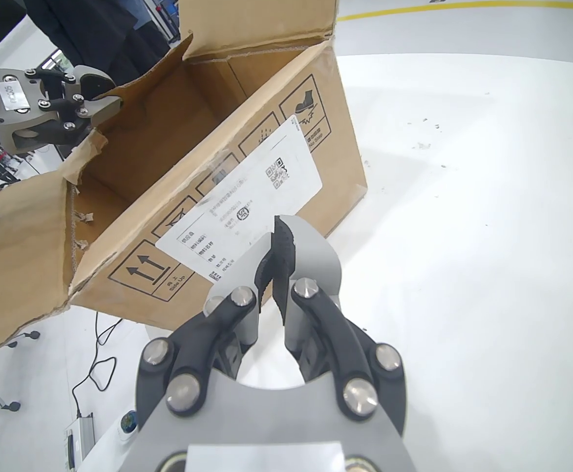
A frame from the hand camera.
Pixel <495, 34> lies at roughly 1183 mm from the camera.
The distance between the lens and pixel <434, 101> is 299 mm.
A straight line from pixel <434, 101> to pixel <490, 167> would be 130 mm long.
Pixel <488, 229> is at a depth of 200 mm.
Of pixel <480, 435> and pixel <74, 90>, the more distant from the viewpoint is pixel <74, 90>.
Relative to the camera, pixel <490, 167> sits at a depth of 226 mm.
